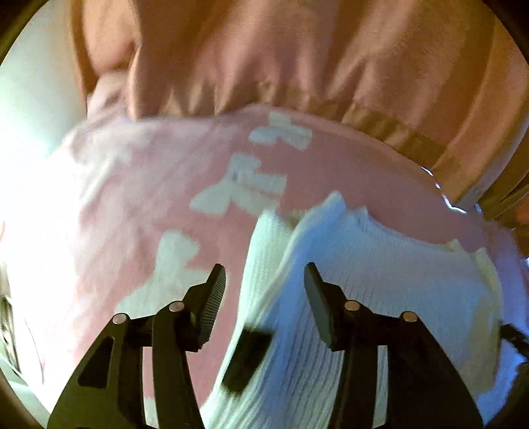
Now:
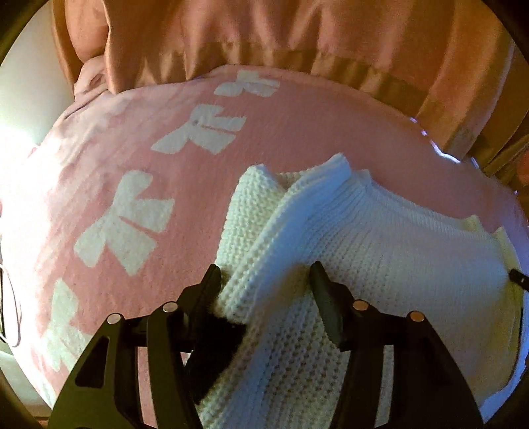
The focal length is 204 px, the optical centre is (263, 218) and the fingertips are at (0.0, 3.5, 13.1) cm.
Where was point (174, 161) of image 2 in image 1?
[220, 226]
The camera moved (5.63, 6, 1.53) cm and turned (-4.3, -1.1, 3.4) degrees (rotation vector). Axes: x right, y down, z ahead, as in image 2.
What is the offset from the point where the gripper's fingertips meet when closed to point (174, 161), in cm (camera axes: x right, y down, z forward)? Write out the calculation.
Same point in image 1: (220, 226)
Lens distortion: too large to triangulate
Depth by eye ≈ 20.4 cm
Right of the camera ≈ -9.8 cm
Down from the camera ≈ -6.3 cm
From the fingertips = (right, down, depth) − fingertips = (-9.8, -6.3, 20.4) − (0.0, 3.5, 13.1) = (-9.8, -9.8, 7.3) cm
Between the fingers? no
